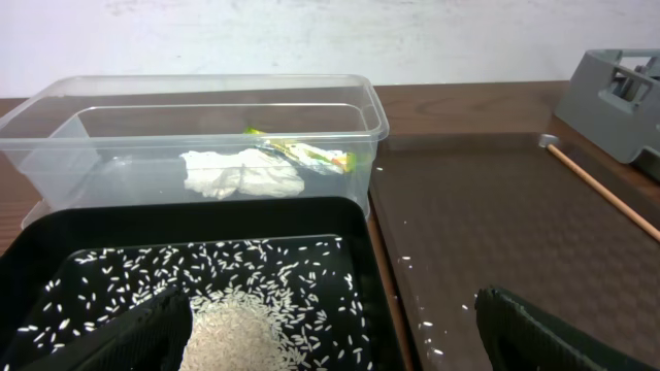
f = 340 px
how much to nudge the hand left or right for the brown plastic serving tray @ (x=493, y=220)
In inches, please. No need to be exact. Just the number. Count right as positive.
+7
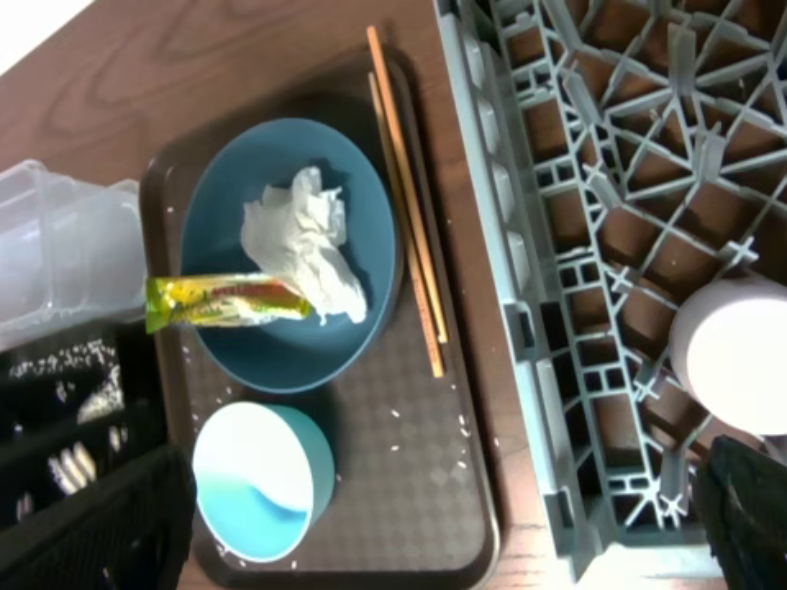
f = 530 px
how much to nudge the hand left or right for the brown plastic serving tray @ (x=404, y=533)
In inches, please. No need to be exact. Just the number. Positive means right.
-1
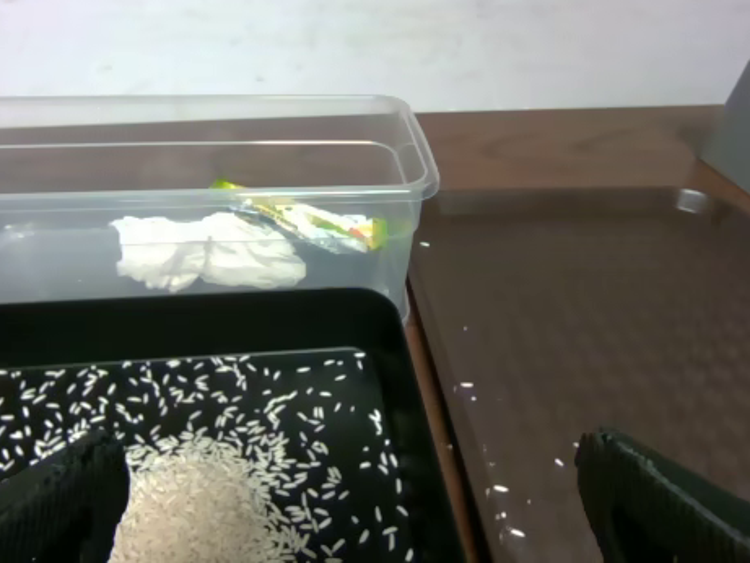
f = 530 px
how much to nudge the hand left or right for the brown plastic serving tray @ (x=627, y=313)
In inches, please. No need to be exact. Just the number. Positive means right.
+7
